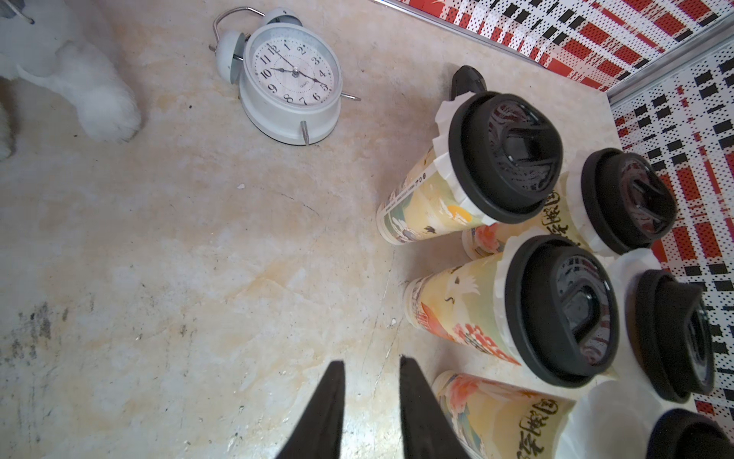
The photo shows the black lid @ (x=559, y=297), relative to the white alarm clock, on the right.
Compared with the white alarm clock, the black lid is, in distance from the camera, closer.
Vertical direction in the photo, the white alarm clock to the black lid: down.
